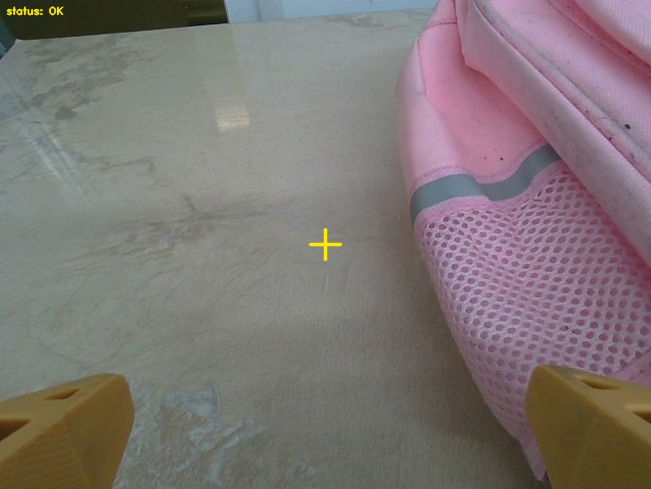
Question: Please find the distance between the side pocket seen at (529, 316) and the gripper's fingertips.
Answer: 70 mm

